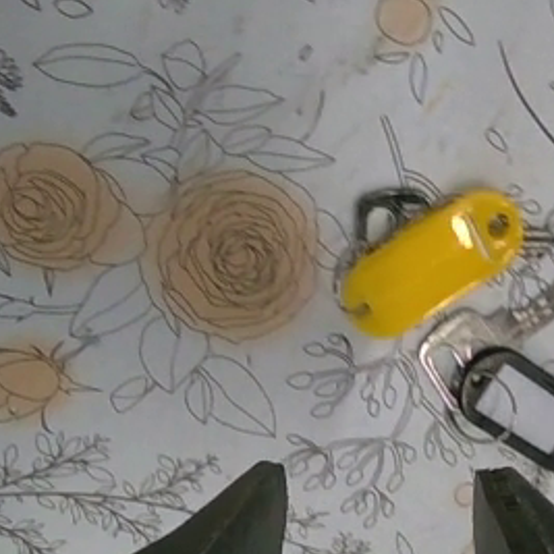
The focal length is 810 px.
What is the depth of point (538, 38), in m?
0.19
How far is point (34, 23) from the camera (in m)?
0.16
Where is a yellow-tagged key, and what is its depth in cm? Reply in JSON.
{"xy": [465, 239], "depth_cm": 19.3}
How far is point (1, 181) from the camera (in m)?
0.16
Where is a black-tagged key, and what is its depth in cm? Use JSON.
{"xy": [511, 399], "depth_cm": 21.2}
